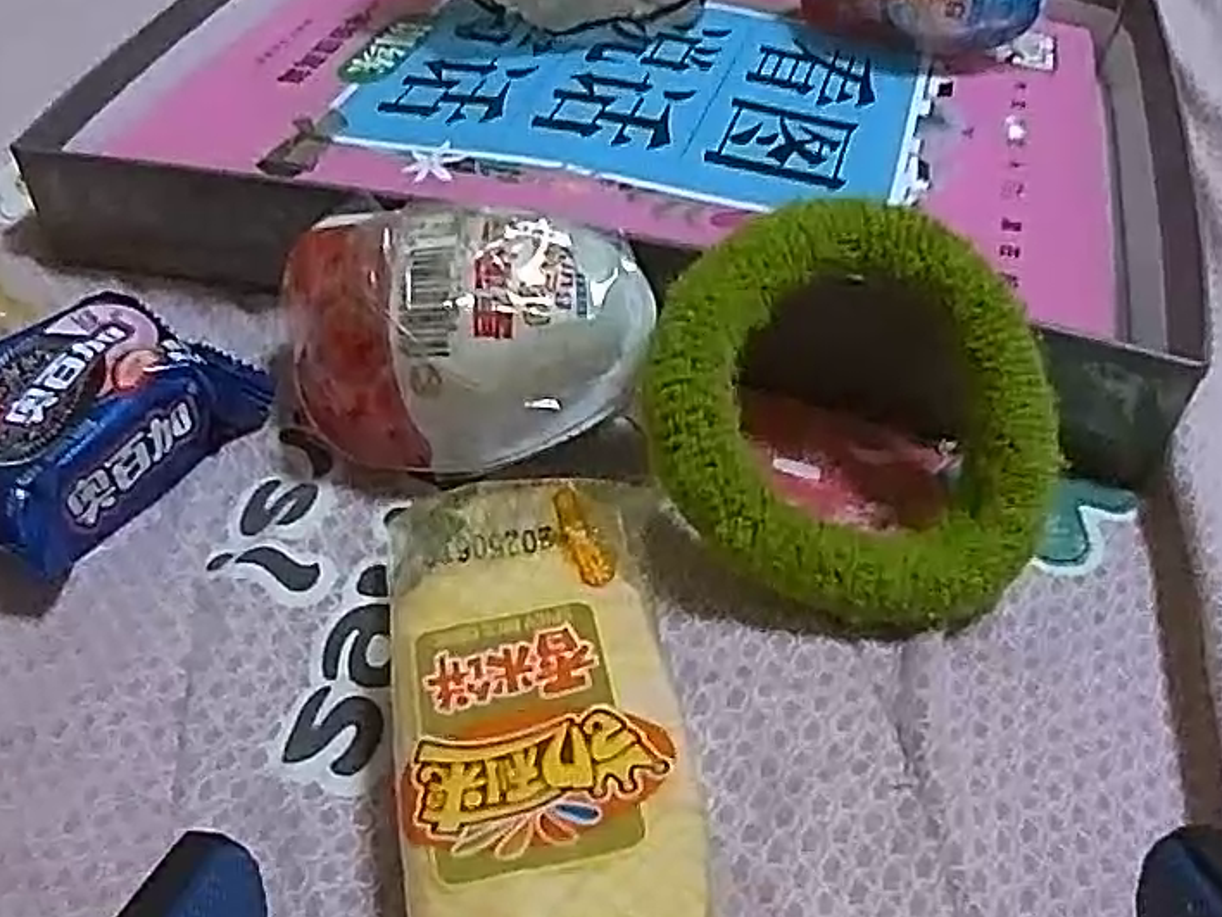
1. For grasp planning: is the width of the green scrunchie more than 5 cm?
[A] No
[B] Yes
[B] Yes
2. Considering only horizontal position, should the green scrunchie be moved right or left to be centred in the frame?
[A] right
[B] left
[B] left
